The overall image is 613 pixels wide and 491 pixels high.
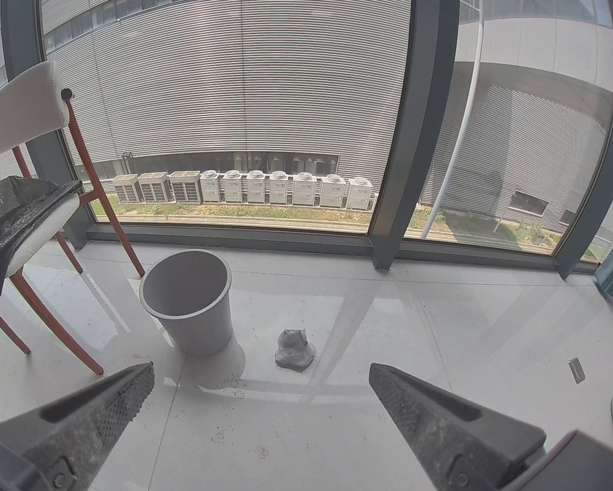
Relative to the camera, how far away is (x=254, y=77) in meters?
0.570

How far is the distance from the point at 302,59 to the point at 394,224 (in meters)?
0.546

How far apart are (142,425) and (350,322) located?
0.635m

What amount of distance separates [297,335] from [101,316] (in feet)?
2.107

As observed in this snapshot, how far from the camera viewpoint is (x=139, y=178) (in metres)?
0.730

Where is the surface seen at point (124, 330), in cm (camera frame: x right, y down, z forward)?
(-54.5, 25.8, 52.6)

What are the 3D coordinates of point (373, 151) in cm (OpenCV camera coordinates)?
(23.1, -31.2, 74.2)

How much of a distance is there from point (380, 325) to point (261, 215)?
57.9 cm

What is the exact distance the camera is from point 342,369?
22.08 inches

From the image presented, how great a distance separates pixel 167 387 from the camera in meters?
0.438

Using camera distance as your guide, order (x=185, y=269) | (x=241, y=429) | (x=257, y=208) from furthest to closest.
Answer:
(x=257, y=208) > (x=185, y=269) > (x=241, y=429)

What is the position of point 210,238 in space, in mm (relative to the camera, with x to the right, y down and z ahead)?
(-373, -30, 842)

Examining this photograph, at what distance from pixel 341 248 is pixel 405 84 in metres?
0.588

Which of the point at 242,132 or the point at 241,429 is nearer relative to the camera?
the point at 241,429

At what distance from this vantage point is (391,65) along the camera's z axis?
55.2 centimetres

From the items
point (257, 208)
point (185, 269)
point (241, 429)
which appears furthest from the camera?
point (257, 208)

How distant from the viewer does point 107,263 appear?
709 millimetres

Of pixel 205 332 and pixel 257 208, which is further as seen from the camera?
pixel 257 208

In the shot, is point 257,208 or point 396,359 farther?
point 257,208

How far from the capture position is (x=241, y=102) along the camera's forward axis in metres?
0.613

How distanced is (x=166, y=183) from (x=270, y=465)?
0.947 meters

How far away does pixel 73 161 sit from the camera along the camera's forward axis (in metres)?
0.639

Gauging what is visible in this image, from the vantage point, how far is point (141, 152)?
0.666 m
